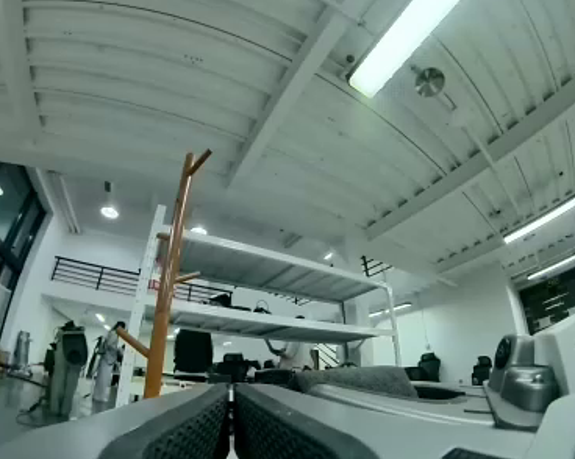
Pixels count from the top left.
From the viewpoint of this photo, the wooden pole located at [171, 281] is 0.45m away.
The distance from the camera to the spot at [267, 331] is 1.58m.
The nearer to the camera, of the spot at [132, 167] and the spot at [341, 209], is the spot at [132, 167].
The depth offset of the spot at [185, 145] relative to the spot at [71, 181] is -2.11m.
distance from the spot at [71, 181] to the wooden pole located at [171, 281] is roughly 6.04m
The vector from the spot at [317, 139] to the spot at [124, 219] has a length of 5.72m.
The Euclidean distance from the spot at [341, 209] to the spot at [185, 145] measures 1.89m.
